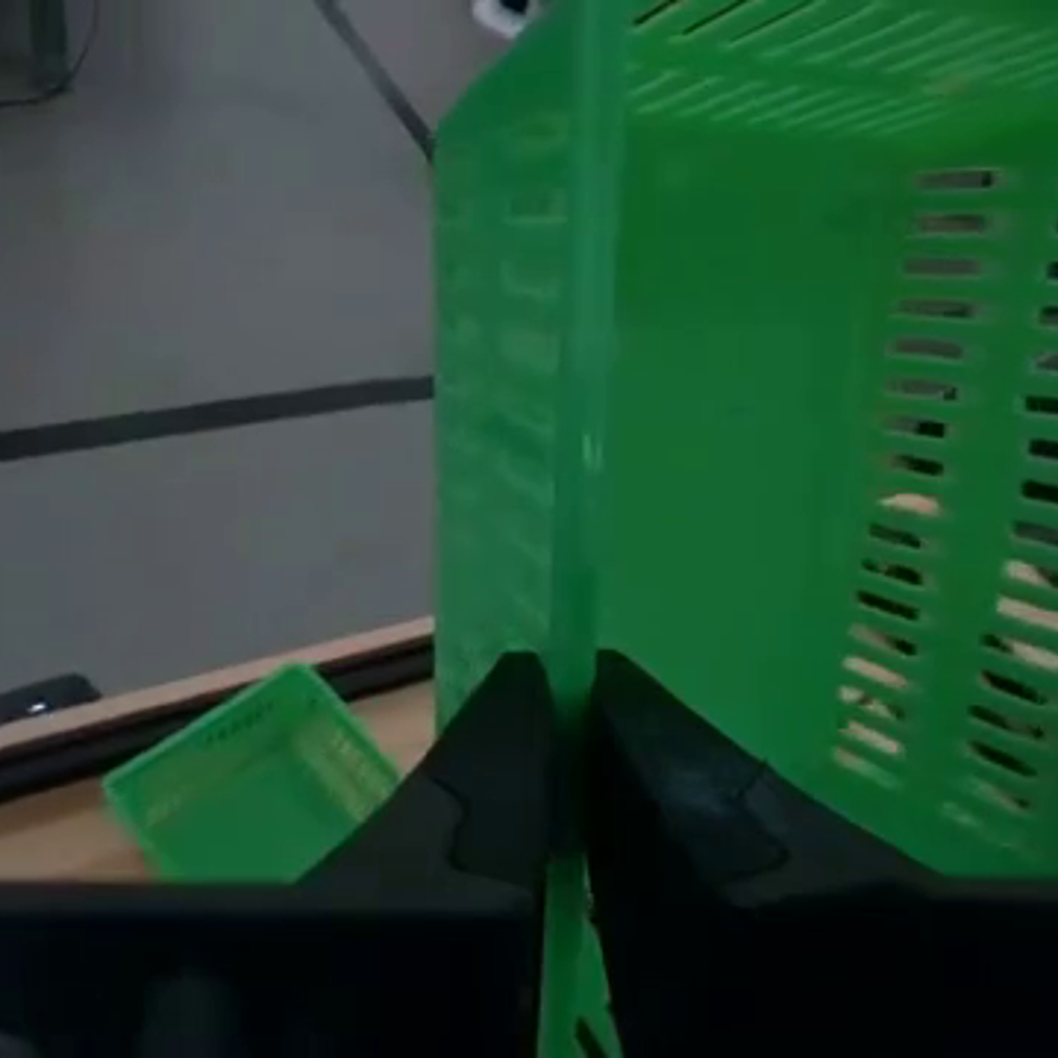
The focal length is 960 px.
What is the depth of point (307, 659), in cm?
52.7
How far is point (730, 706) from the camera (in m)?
0.215
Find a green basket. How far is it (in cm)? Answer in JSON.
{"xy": [248, 794], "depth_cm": 46.3}
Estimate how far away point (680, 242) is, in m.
0.188
